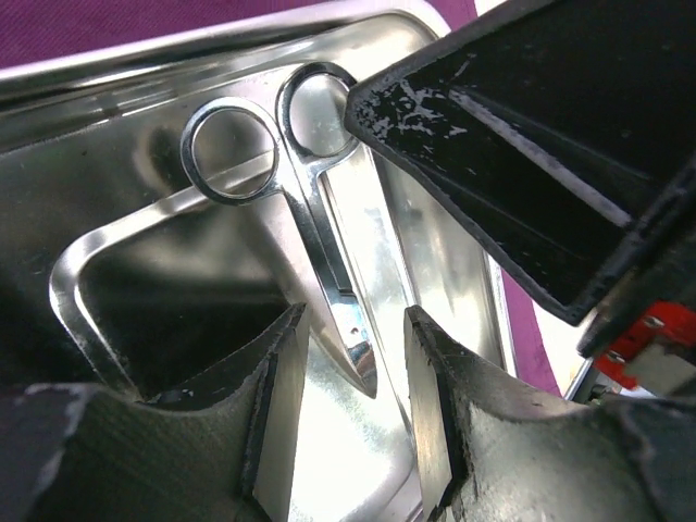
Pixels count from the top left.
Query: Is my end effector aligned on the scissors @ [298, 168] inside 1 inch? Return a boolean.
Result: False
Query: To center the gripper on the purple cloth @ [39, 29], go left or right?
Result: Left.
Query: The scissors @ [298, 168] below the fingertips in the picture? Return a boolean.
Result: False.
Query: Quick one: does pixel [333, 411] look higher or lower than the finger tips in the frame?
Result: Lower.
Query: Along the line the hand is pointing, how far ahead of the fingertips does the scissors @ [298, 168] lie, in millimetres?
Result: 38 millimetres.
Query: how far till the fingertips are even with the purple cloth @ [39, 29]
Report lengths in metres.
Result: 0.020 metres.
